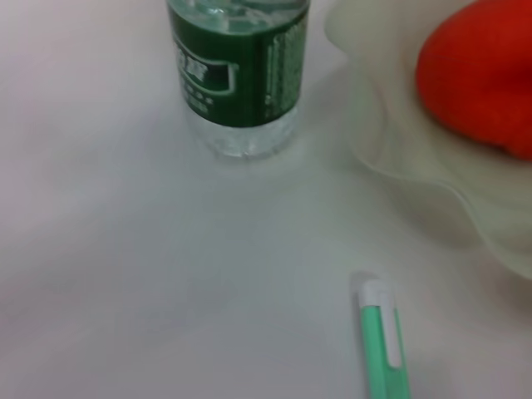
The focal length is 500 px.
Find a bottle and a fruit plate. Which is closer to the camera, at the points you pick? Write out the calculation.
Bottle: at (241, 76), depth ≈ 20.8 cm
Fruit plate: at (391, 150), depth ≈ 26.3 cm
Compare the depths: 20.8 < 26.3
Closer to the camera: bottle
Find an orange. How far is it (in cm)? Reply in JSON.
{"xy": [482, 76], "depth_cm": 23.4}
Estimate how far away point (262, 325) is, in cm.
21.3
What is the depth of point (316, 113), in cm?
27.8
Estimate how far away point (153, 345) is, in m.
0.207
